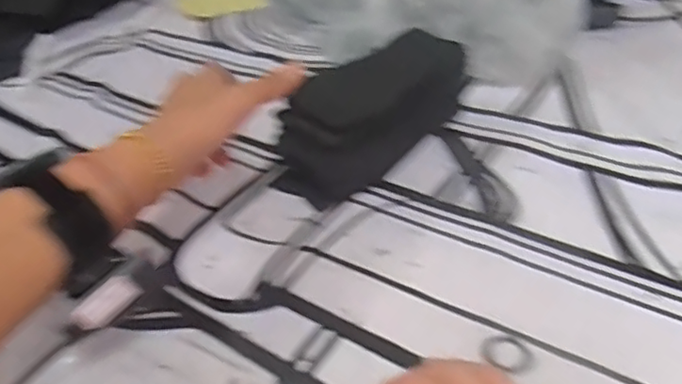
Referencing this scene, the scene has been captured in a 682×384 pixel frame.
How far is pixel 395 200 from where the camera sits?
1.751 ft

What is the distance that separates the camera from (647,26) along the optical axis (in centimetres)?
71.8

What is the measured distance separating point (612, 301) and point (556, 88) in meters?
0.29

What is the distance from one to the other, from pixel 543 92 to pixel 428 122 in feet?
0.50

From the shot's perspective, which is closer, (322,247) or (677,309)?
(677,309)

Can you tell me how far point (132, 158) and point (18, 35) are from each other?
681 mm

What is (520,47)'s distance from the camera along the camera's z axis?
66.7 centimetres

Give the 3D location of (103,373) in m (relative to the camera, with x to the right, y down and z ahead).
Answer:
(-0.158, 0.120, 0.417)

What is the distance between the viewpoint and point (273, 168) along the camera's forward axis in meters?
0.59

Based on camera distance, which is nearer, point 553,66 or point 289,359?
point 289,359

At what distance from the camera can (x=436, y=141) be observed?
590 millimetres

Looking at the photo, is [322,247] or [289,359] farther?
[322,247]

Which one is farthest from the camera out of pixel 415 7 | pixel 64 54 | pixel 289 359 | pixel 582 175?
pixel 64 54

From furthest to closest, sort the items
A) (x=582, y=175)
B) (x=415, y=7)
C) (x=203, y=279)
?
(x=415, y=7) > (x=582, y=175) > (x=203, y=279)

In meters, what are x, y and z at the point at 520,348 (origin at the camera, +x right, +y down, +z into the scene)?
(0.114, 0.100, 0.400)

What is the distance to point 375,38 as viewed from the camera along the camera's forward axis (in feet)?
2.24

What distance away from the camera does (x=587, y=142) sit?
0.57 metres

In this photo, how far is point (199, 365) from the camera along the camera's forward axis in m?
0.41

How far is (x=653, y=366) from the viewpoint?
0.38m

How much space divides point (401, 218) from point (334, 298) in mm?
104

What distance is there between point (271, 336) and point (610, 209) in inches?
11.15

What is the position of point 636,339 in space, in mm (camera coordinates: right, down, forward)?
(185, 92, 394)

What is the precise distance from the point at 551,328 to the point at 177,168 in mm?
270
